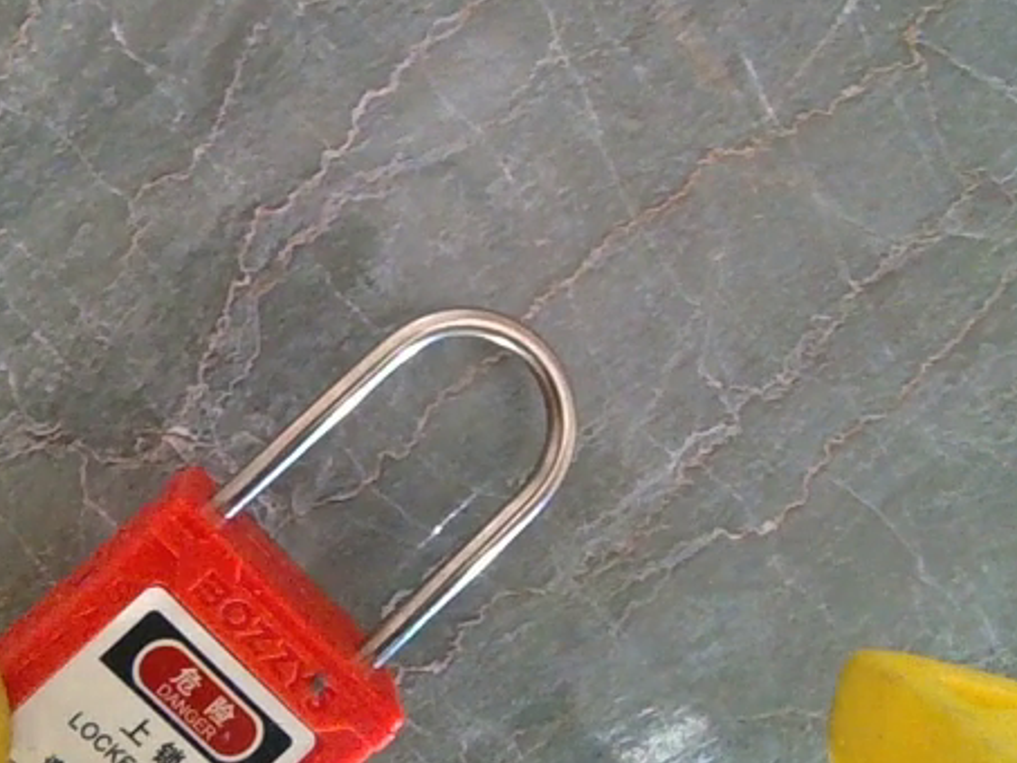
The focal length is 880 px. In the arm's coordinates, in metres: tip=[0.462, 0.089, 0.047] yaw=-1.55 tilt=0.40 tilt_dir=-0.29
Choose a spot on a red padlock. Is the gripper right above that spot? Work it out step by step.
Red padlock: pixel (196, 696)
Going straight down, the gripper lands at: (389, 605)
Gap right in the picture: about -0.024 m
Gap up in the picture: about -0.003 m
Picture right, in the arm's axes = (cos(yaw), sin(yaw)) = (cos(-1.55), sin(-1.55)) = (0.021, -1.000)
Picture up, in the arm's axes = (-sin(yaw), cos(yaw)) = (1.000, 0.021)
Move = gap right * picture right + gap up * picture up = -0.024 * (0.021, -1.000) + (-0.003) * (1.000, 0.021) = (-0.004, 0.024) m
Goal = tip + move = (0.462, 0.089) + (-0.004, 0.024) = (0.458, 0.113) m
Distance to move = sqrt((-0.004)^2 + 0.024^2) = 0.024 m
Lined up (within 0.02 m)? 0.024 >= 0.02, so no
